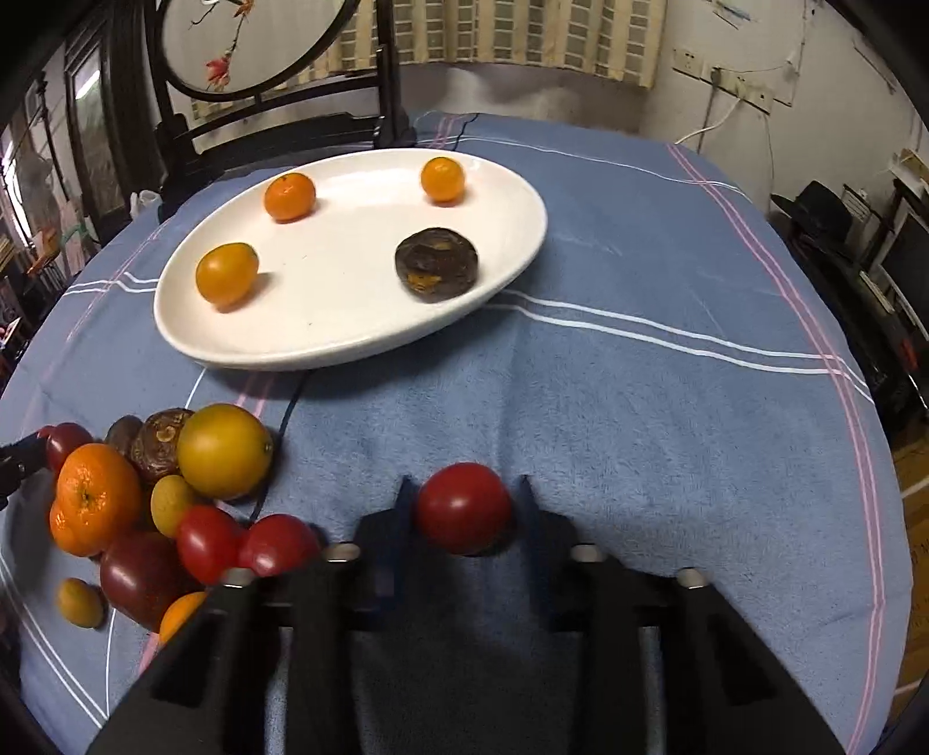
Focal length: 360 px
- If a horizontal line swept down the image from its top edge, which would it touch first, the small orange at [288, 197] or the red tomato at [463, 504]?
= the small orange
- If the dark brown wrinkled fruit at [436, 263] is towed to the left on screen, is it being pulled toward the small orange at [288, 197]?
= yes
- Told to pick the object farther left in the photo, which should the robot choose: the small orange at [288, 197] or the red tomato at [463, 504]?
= the small orange
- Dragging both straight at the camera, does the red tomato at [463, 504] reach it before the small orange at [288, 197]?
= yes
